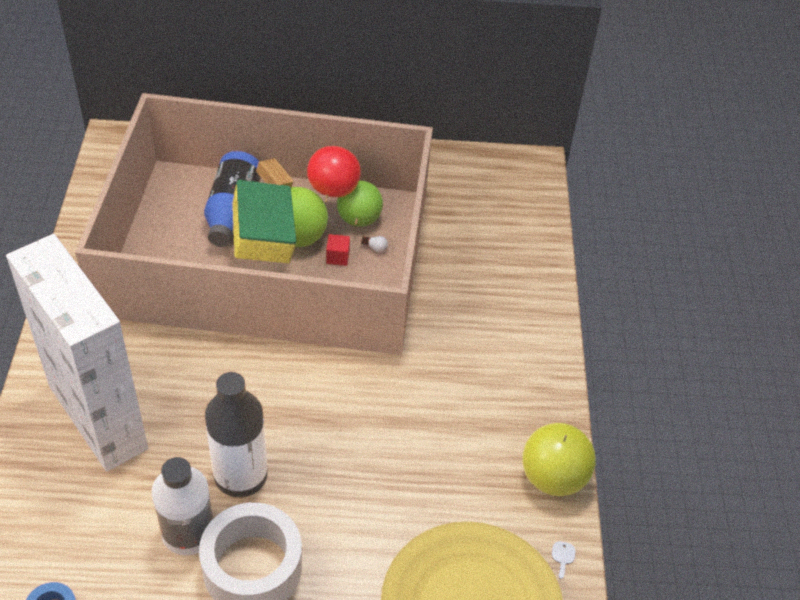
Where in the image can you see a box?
[80, 350]

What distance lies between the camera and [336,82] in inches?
62.50

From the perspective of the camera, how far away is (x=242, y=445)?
1176 millimetres

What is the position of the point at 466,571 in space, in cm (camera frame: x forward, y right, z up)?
(120.7, 7.2, -29.6)

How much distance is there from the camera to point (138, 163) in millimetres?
1511

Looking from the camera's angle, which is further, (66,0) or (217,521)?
(66,0)

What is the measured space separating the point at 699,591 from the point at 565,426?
3.104ft

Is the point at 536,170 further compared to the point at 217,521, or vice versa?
the point at 536,170

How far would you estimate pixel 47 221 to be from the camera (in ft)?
8.371

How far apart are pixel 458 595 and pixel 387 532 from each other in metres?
0.108

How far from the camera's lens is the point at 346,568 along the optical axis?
3.957ft

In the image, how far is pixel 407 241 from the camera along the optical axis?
1522 mm

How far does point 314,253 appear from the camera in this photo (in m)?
1.499

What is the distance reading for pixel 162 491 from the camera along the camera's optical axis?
1.136 m

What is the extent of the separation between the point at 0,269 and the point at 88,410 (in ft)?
4.608

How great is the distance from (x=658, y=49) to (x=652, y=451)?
1.342 metres

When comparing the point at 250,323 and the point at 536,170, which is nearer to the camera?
the point at 250,323

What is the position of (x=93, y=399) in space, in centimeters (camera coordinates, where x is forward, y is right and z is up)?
(116.6, -32.3, -10.5)
